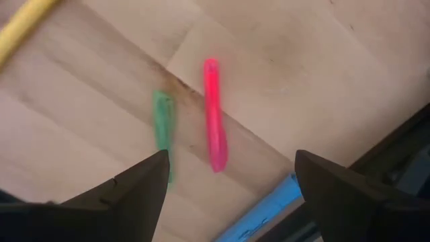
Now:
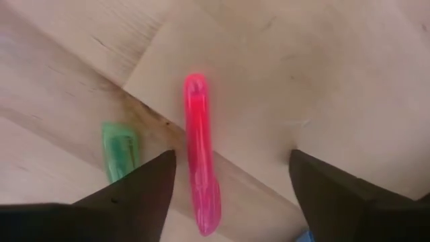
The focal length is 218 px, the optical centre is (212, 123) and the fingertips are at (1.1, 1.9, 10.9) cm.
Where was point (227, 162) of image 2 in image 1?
[232, 119]
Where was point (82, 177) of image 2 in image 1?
[137, 132]
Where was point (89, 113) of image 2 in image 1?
[144, 85]
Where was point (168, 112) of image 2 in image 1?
[194, 84]
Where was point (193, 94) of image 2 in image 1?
[209, 71]
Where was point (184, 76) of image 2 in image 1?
[204, 60]
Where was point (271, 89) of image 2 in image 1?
[258, 68]
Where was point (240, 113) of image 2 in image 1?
[240, 85]
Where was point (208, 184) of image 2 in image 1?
[219, 132]
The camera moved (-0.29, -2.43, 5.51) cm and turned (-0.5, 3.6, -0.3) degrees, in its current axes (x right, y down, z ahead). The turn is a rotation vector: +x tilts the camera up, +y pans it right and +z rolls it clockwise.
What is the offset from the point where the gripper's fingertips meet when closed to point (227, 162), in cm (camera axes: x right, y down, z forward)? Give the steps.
Match in image 1: (232, 119)
Lens distortion: small
Without the rotation = (232, 119) rotated by (0.5, -3.6, 0.3) degrees = (218, 117)
Parallax in y = 117 - 162 = -45 px
Pixels from centre = 117 - 123 = -6 px
Depth = (focal length × move down - pixels from centre × move ahead) / parallax = (218 × (-2.43) - (-6) × 5.51) / (-45) = (-529.74 - (-33.06)) / (-45) = -496.68 / (-45) = 11.0 cm
Right of the camera = (x - centre x) × depth / focal length = (227 - 212) × 11.0 / 218 = 0.8 cm
Down from the camera = (y - centre y) × depth / focal length = (162 - 123) × 11.0 / 218 = 2.0 cm
Offset = (right, down, depth) - fingertips = (0.8, 2.0, 11.0) - (1.1, 1.9, 10.9) = (-0.3, 0.1, 0.1) cm
Between the fingers? yes
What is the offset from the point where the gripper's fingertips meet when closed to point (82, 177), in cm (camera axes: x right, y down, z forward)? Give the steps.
Match in image 1: (137, 132)
Lens distortion: small
Without the rotation = (137, 132) rotated by (0.5, -3.6, 0.3) degrees = (121, 130)
Parallax in y = 130 - 177 = -47 px
Pixels from centre = 130 - 123 = 7 px
Depth = (focal length × move down - pixels from centre × move ahead) / parallax = (218 × (-2.43) - 7 × 5.51) / (-47) = (-529.74 - 38.57) / (-47) = -568.31 / (-47) = 12.1 cm
Right of the camera = (x - centre x) × depth / focal length = (82 - 212) × 12.1 / 218 = -7.2 cm
Down from the camera = (y - centre y) × depth / focal length = (177 - 123) × 12.1 / 218 = 3.0 cm
Offset = (right, down, depth) - fingertips = (-7.2, 3.0, 12.1) - (1.1, 1.9, 10.9) = (-8.3, 1.1, 1.2) cm
Between the fingers? no
